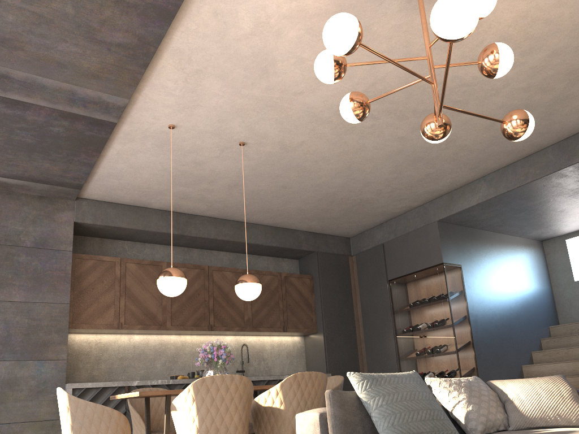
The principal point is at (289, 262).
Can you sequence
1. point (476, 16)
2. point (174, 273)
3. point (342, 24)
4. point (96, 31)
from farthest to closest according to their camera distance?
point (174, 273) → point (96, 31) → point (342, 24) → point (476, 16)

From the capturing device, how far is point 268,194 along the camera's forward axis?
19.8 ft

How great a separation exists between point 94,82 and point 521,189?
14.8 feet

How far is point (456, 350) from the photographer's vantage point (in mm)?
6064

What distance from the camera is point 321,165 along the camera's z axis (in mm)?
5372

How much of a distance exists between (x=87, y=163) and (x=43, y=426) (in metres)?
2.67

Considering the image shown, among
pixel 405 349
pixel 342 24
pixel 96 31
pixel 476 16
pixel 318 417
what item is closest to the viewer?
pixel 476 16

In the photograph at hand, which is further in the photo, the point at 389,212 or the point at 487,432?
the point at 389,212

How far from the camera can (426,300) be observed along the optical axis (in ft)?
21.4

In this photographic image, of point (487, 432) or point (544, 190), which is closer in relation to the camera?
point (487, 432)

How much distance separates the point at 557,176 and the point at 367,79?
8.72 feet

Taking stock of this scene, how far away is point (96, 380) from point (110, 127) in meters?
3.04

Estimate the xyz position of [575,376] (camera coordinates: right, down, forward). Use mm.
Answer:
(3329, 1324, 5803)

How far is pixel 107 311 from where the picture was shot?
5.76 metres

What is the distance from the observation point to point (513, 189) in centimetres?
559

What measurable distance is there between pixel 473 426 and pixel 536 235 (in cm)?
532

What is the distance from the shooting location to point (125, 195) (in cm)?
580

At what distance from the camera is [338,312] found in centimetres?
739

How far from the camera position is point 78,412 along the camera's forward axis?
3.24 meters

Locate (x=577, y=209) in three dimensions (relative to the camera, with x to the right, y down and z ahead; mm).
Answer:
(3684, -684, 6398)

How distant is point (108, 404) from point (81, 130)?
283 cm

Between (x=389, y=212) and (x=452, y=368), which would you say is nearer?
(x=452, y=368)

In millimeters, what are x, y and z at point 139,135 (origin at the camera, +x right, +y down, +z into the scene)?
(-1366, -1160, 4542)
